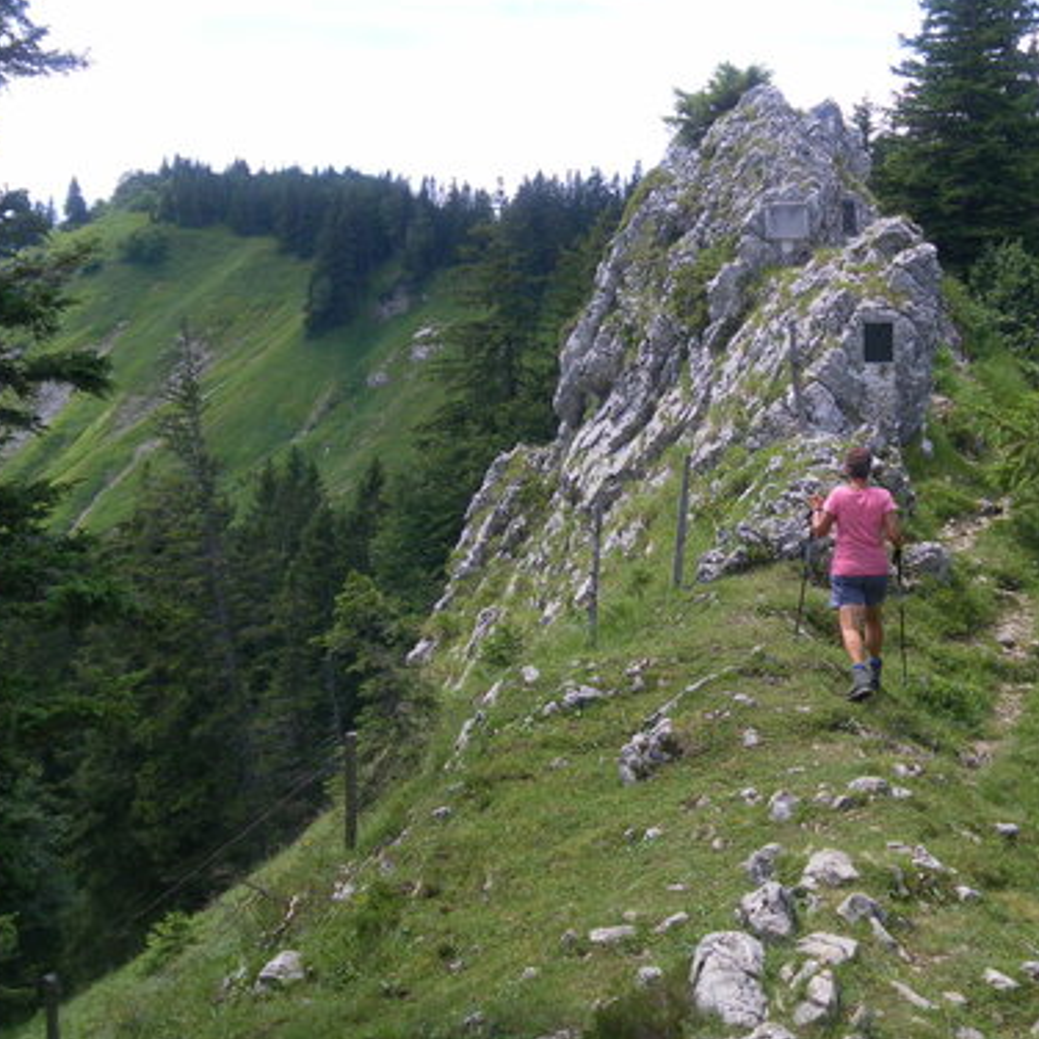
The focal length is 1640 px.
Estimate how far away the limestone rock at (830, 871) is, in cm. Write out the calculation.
Endpoints: (801, 874), (859, 874)
Real size ≈ 23.1 cm
Size in the image = 859 - 801 = 58 px
Depth = focal length * real size / size in the image = 1640 * 23.1 / 58 = 653.2 cm
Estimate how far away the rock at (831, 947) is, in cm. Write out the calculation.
Endpoints: (798, 942), (856, 954)
Real size ≈ 21.2 cm
Size in the image = sqrt((856 - 798)^2 + (954 - 942)^2) = 59 px
Depth = focal length * real size / size in the image = 1640 * 21.2 / 59 = 589.3 cm
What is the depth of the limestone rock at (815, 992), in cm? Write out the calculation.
Endpoints: (818, 966), (818, 1024)
Real size ≈ 18.9 cm
Size in the image = 1024 - 966 = 58 px
Depth = focal length * real size / size in the image = 1640 * 18.9 / 58 = 534.4 cm
